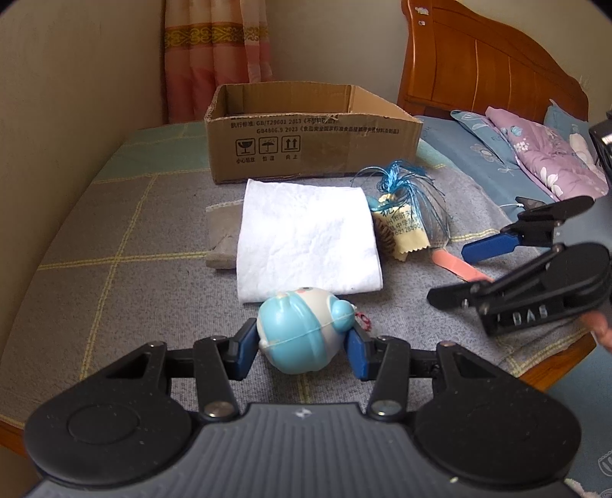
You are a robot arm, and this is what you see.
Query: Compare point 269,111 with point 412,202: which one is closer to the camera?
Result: point 412,202
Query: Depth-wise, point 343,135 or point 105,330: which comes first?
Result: That would be point 105,330.
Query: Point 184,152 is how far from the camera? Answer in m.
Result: About 0.372 m.
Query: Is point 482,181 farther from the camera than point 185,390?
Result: yes
